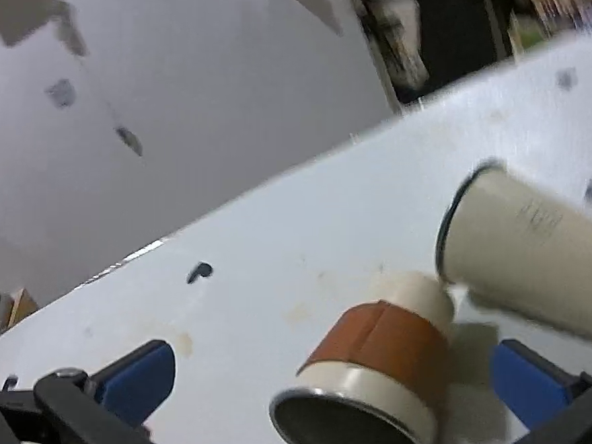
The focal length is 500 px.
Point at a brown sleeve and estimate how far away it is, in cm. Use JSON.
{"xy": [381, 338], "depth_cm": 23.5}
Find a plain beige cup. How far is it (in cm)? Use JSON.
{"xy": [539, 249], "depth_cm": 25.3}
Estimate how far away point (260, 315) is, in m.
0.39
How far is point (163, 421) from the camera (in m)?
0.34
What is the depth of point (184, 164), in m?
1.13
